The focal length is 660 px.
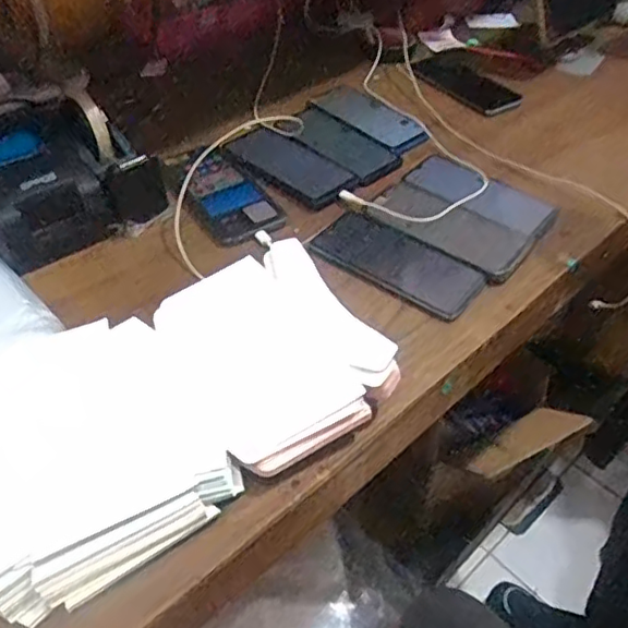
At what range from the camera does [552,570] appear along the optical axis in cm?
120.4

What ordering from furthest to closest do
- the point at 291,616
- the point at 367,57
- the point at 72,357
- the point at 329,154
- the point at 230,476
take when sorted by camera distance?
the point at 367,57
the point at 291,616
the point at 329,154
the point at 72,357
the point at 230,476

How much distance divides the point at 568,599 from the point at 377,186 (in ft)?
2.80

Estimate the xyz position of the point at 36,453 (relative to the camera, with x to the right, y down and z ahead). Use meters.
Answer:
(-0.195, 0.098, 0.466)

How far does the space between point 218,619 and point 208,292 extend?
0.46 meters

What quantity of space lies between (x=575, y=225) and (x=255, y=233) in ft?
1.20

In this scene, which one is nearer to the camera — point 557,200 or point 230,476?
point 230,476

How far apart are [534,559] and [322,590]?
54.5cm

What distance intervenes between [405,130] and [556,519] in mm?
842

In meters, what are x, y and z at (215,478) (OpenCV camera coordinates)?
(-0.066, 0.110, 0.449)

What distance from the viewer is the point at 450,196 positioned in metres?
0.72

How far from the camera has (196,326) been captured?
1.803ft

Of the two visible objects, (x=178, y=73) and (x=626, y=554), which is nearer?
(x=178, y=73)

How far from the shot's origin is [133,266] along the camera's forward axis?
25.22 inches

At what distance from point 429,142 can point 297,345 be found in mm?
360

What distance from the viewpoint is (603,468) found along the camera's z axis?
50.46 inches

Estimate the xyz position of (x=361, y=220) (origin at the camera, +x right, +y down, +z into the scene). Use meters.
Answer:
(0.048, -0.096, 0.675)

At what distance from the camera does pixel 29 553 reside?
39.8 centimetres

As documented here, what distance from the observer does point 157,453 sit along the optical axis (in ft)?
1.56

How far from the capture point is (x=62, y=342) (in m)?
0.53

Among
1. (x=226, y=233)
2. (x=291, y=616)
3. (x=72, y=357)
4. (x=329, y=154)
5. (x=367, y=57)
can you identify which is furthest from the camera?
(x=367, y=57)

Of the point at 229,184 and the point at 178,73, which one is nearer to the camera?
the point at 229,184

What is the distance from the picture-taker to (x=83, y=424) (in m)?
0.49
